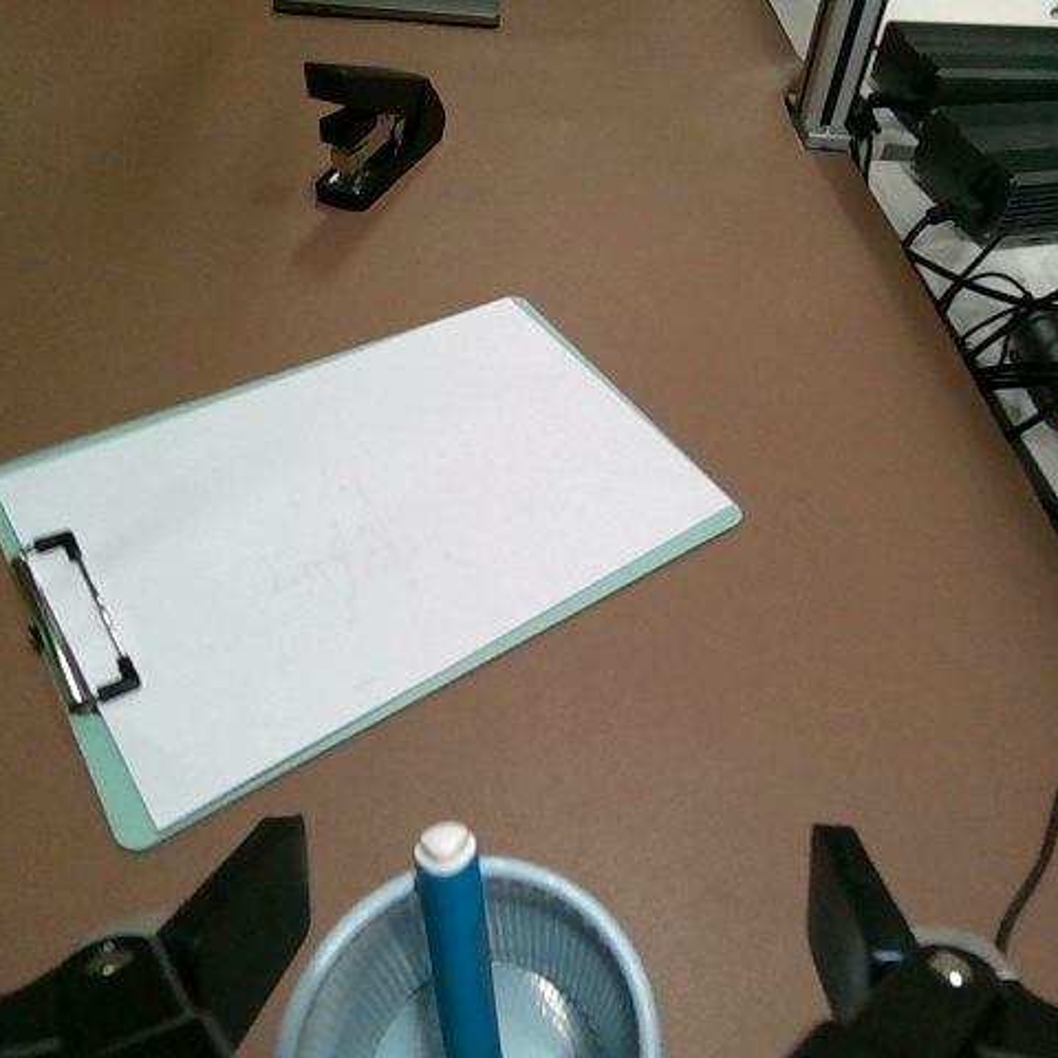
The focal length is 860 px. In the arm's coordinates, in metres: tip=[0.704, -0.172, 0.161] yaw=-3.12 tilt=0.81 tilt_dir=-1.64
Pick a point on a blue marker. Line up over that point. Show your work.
Blue marker: pixel (448, 937)
Going straight down, the gripper lands at: (548, 993)
Gap right in the picture ≈ -0.027 m
Gap up in the picture ≈ -0.001 m
Picture right, in the arm's axes = (cos(yaw), sin(yaw)) = (cos(-3.12), sin(-3.12)) = (-1.000, -0.022)
Picture up, in the arm's axes = (-sin(yaw), cos(yaw)) = (0.022, -1.000)
Move = gap right * picture right + gap up * picture up = -0.027 * (-1.000, -0.022) + (-0.001) * (0.022, -1.000) = (0.027, 0.002) m
Goal = tip + move = (0.704, -0.172) + (0.027, 0.002) = (0.731, -0.170) m
Length of the move = sqrt(0.027^2 + 0.002^2) = 0.027 m
Lined up before the move (within 0.02 m)? 0.027 >= 0.02, so no
